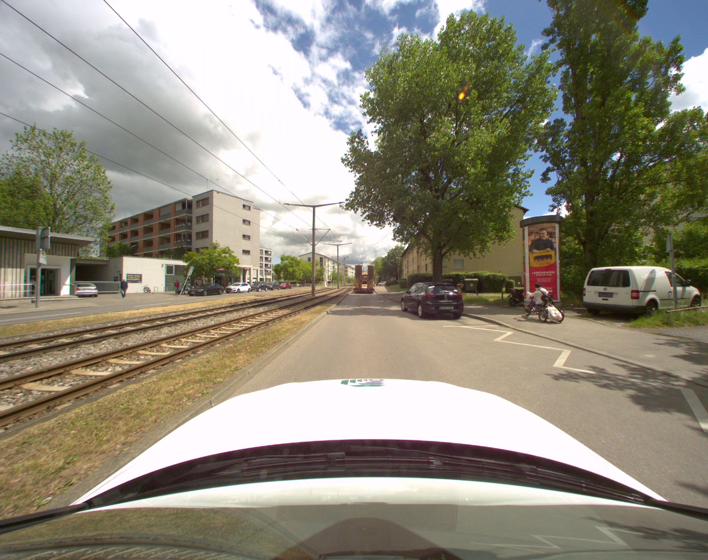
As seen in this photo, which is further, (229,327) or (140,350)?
(229,327)

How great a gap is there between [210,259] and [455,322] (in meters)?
35.8

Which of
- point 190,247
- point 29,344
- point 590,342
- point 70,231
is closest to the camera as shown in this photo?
point 590,342

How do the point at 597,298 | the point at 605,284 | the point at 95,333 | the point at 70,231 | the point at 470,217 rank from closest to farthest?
the point at 95,333
the point at 597,298
the point at 605,284
the point at 470,217
the point at 70,231

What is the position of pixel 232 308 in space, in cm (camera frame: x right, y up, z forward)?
(-802, -187, 1679)

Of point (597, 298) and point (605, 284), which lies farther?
point (605, 284)

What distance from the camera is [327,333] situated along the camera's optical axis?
7679 millimetres

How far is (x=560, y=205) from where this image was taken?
519 inches

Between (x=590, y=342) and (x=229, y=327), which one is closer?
(x=590, y=342)

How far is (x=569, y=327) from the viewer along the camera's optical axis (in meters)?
8.04

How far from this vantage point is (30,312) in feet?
48.1

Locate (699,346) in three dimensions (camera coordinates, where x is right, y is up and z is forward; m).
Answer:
(7.25, -1.41, 5.64)

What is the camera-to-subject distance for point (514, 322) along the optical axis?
893cm

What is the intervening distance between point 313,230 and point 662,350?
86.8ft

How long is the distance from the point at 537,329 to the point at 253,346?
7863 millimetres

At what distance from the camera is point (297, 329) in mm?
7961

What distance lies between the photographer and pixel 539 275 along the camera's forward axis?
11.9 metres

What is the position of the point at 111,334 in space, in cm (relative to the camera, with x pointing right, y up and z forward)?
(-836, -186, 896)

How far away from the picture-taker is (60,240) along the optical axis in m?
19.9

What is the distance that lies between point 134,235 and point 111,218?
31569 mm

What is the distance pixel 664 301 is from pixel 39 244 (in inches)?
1234

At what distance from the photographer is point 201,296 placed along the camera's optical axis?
2968 centimetres

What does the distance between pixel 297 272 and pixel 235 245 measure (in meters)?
18.0
